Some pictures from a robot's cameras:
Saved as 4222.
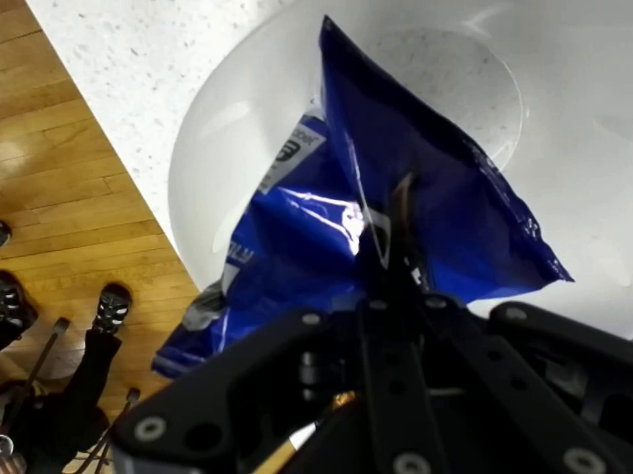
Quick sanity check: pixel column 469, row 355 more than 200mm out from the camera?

No.

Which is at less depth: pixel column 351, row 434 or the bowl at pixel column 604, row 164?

That would be pixel column 351, row 434.

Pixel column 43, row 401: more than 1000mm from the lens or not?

Yes.

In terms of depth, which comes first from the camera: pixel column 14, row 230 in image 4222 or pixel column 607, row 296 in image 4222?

Looks like pixel column 607, row 296 in image 4222.

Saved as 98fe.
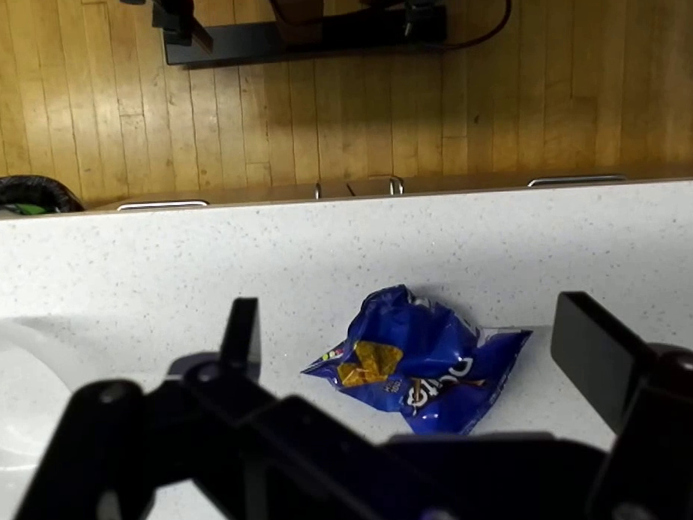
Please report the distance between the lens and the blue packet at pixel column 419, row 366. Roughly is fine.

That's 439mm.

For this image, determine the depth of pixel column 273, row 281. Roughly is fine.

Somewhere near 469mm.

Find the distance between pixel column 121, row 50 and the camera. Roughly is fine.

Roughly 1253mm.

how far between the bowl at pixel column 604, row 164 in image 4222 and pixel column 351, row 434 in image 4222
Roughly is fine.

Approximately 195mm.

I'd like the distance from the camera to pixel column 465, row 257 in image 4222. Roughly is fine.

Estimated at 146mm.

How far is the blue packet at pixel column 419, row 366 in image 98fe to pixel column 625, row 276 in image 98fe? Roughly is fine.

Approximately 192mm.

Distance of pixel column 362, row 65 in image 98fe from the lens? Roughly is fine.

Close to 1284mm.

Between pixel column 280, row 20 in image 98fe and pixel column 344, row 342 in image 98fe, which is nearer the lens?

Pixel column 344, row 342 in image 98fe, I think.

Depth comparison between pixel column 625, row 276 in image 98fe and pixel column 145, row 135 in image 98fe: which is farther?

Pixel column 145, row 135 in image 98fe, it's more distant.

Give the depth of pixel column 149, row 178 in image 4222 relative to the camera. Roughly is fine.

Close to 277mm.

